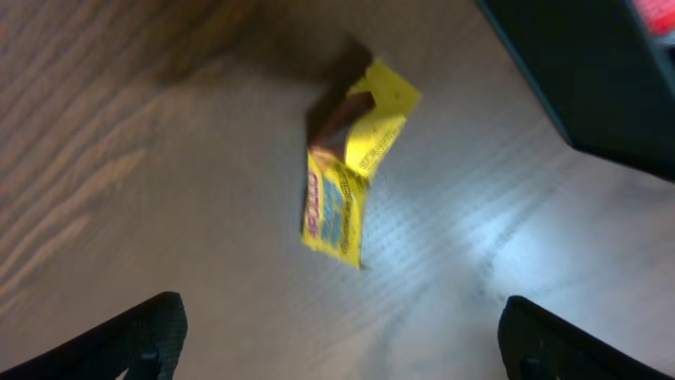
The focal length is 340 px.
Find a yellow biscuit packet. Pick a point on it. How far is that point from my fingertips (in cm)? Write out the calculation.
Where the fingertips would meet: at (337, 311), depth ~ 9.5 cm
Yellow biscuit packet: at (348, 148), depth ~ 15.8 cm
Ahead = object depth - fingertip depth = 15.8 - 9.5 = 6.3 cm
Right of the fingertips ~ 0.5 cm
Down from the fingertips ~ -5.3 cm
Distance = sqrt(ahead**2 + right**2 + down**2) = sqrt(6.3**2 + 0.5**2 + (-5.3)**2) = 8.2 cm
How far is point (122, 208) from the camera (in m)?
0.21
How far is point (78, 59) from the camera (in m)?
0.18
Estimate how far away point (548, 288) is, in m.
0.23
